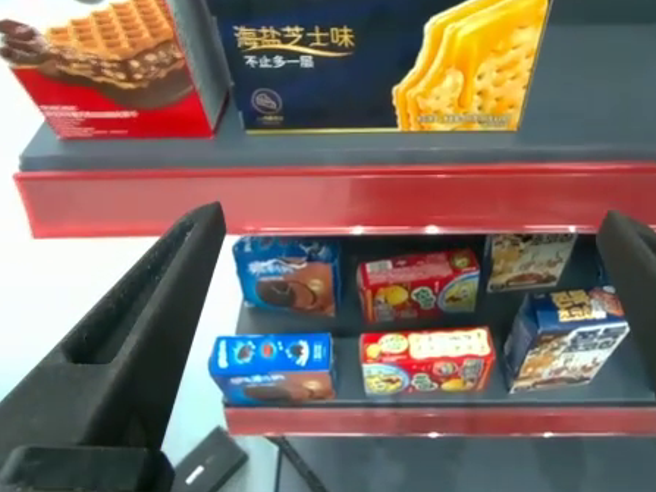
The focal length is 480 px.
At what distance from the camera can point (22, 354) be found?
1306 millimetres

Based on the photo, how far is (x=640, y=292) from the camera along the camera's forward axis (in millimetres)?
104

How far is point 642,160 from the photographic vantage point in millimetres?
260

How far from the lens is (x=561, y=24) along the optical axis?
0.35 meters

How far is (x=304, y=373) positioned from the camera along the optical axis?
21.36 inches

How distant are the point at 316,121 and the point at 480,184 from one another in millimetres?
100

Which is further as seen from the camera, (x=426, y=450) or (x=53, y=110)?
(x=426, y=450)

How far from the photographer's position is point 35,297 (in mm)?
1412

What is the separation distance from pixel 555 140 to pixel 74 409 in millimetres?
268

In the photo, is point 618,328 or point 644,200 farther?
point 618,328

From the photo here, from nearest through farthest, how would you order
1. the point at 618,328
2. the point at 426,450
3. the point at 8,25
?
the point at 8,25
the point at 618,328
the point at 426,450

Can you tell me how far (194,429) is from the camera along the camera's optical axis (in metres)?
1.14

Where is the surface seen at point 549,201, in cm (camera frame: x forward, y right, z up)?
(26.7, 12.7, 2.5)

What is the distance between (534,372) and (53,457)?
0.55m

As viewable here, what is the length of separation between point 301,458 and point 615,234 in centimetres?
95.0

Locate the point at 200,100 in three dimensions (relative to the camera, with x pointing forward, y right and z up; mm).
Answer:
(274, -69, 79)

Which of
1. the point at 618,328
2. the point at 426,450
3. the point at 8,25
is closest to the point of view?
the point at 8,25

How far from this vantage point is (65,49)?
0.838 ft

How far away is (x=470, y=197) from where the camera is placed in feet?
0.89

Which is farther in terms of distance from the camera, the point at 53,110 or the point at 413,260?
the point at 413,260

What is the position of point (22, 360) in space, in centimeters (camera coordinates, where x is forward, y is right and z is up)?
(129.8, -77.2, -29.2)

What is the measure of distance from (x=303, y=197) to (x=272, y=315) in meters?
0.40

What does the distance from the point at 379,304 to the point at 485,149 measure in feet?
1.22
